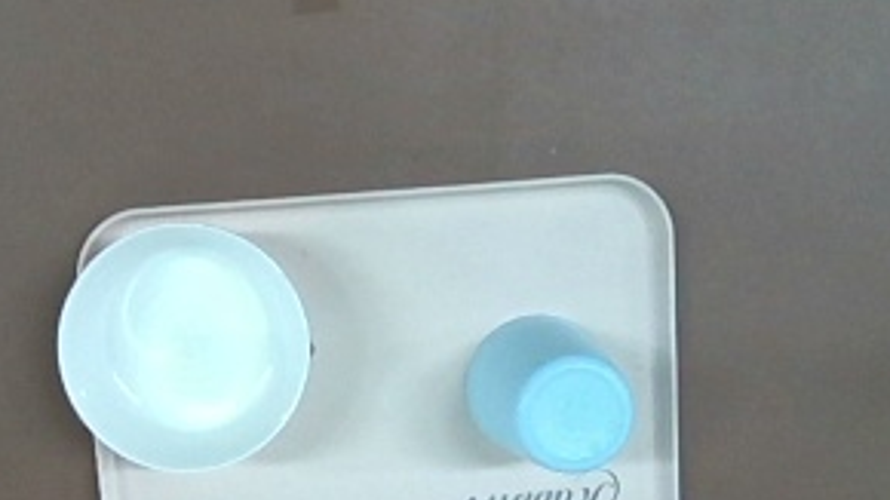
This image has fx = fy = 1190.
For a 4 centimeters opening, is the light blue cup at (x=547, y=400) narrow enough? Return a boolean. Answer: false
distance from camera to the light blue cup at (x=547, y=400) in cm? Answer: 54.0
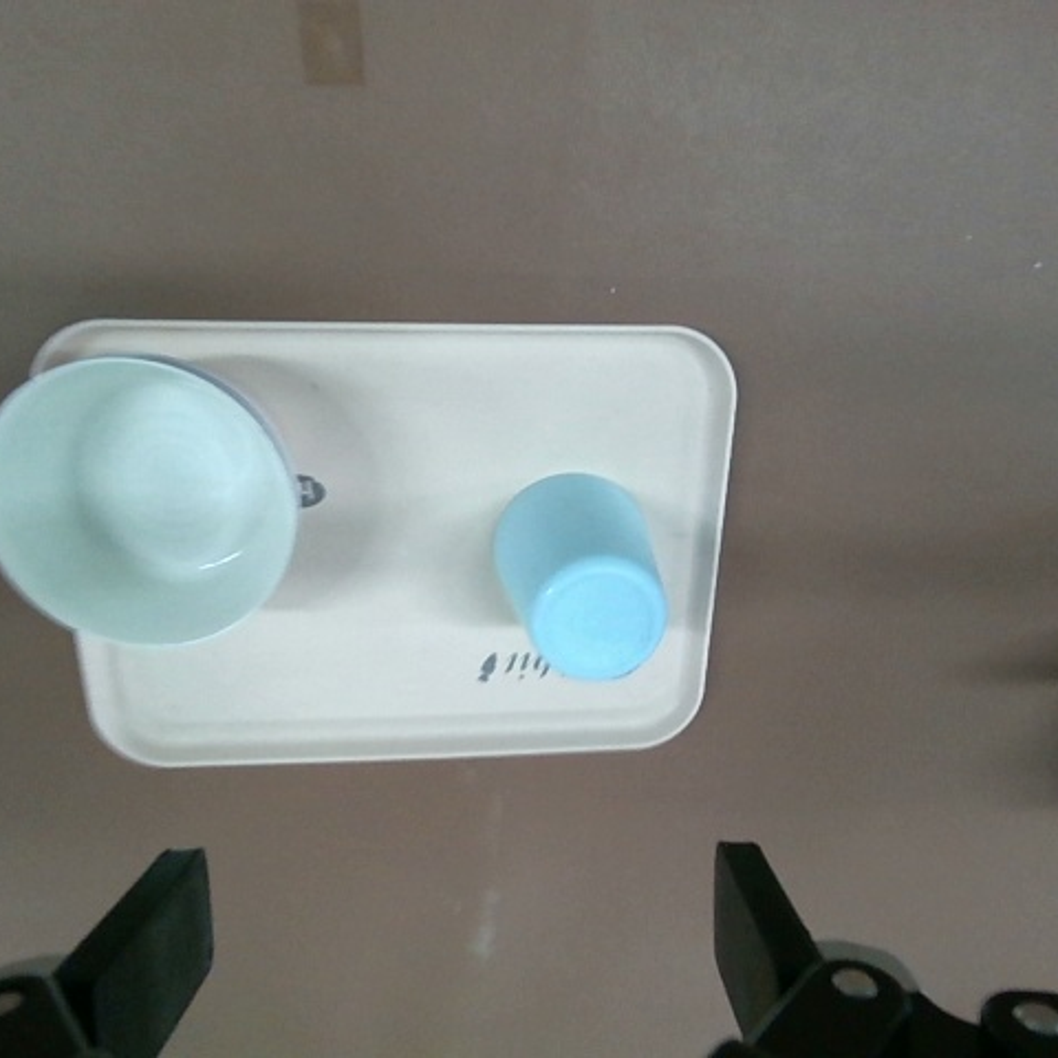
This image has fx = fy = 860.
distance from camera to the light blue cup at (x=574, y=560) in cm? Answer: 33.3
